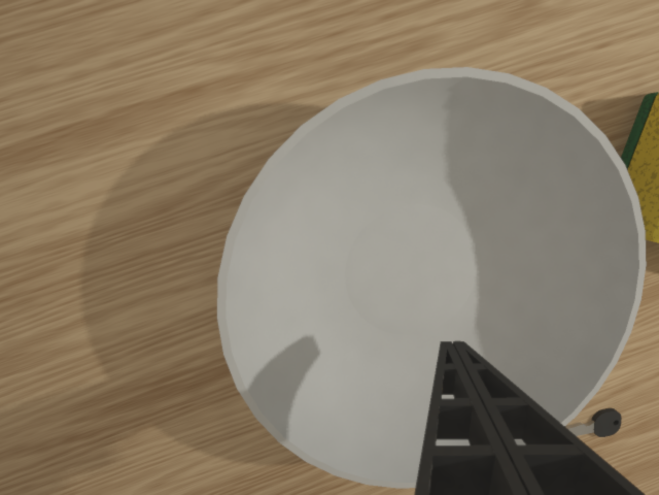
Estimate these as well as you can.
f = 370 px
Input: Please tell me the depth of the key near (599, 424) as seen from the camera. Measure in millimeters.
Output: The camera is 220 millimeters from the key near (599, 424).
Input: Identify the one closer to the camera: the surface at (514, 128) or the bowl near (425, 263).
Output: Going with the surface at (514, 128).
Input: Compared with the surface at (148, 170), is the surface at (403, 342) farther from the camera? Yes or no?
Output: yes
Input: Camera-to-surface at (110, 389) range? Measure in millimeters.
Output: I'd say 191 millimeters.
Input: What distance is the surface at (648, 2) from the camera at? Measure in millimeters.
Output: The camera is 165 millimeters from the surface at (648, 2).
